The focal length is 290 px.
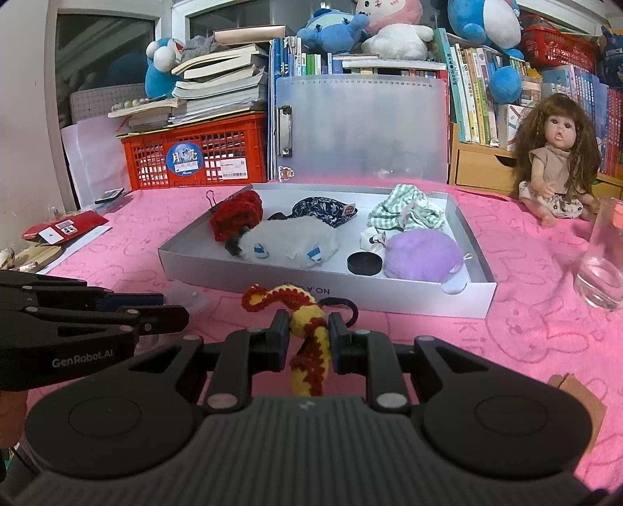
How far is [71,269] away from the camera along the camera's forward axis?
0.299 m

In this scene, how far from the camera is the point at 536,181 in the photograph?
0.364m

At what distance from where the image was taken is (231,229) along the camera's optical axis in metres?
0.322

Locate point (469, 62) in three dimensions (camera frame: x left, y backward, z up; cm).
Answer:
(-33.4, -44.1, 38.6)

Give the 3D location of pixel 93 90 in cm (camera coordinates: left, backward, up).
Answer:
(52.0, -47.6, 38.3)

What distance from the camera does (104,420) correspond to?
41 mm

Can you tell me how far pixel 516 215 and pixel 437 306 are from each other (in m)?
0.316

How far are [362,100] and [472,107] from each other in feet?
0.808

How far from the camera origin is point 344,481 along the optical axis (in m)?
0.035

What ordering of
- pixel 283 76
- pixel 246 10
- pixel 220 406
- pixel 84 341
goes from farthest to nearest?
pixel 246 10
pixel 283 76
pixel 84 341
pixel 220 406

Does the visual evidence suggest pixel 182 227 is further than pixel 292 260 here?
Yes

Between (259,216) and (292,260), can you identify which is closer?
(292,260)

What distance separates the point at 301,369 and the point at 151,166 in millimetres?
670

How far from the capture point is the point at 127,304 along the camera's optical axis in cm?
16.4

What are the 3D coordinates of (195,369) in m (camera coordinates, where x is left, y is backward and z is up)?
(0.033, -0.076, -0.036)

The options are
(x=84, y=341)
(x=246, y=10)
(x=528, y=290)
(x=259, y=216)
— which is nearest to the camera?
(x=84, y=341)

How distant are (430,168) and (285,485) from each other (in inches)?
21.52

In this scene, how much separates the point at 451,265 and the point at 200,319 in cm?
21.3

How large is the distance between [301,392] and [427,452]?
0.086 meters

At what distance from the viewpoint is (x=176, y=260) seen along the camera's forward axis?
25.3 centimetres

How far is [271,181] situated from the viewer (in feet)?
1.933

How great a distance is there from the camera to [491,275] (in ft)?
0.638

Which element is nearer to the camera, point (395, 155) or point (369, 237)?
point (369, 237)
